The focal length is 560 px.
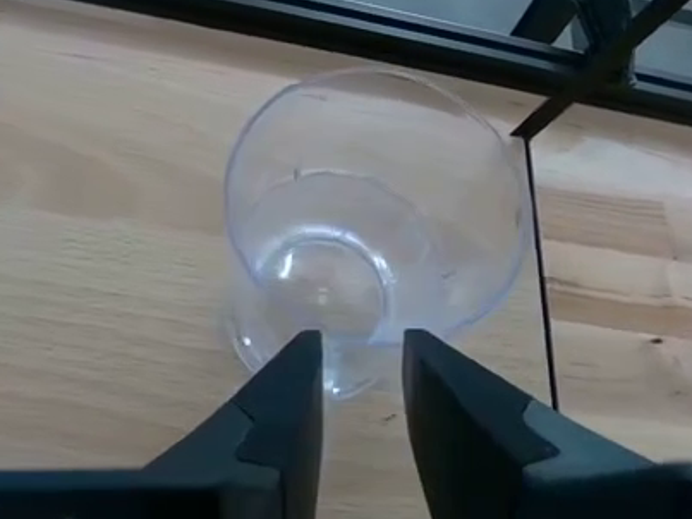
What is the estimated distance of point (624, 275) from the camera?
0.311 meters

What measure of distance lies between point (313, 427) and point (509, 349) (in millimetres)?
179

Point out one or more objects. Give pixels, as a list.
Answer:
- small clear cup [361, 229]
- clear plastic cup [347, 356]

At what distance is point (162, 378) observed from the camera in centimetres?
18.7

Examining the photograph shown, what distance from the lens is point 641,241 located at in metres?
0.324

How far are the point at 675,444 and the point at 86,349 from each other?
0.883ft

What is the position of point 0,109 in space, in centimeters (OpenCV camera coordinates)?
(-13.8, -6.0, 21.3)

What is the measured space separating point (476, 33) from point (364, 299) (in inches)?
8.43

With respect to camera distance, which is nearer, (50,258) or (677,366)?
(50,258)

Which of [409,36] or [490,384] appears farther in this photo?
[409,36]

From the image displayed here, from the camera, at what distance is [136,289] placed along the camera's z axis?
0.648 feet

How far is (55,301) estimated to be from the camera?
188 mm

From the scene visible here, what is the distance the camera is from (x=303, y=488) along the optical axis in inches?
2.81

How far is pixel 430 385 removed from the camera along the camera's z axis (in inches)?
3.43

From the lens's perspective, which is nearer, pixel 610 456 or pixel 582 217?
pixel 610 456

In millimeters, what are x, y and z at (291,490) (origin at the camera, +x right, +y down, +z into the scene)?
(-6, 25, 60)

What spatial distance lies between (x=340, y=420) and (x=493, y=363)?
0.240 feet

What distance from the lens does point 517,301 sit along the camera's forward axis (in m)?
0.255
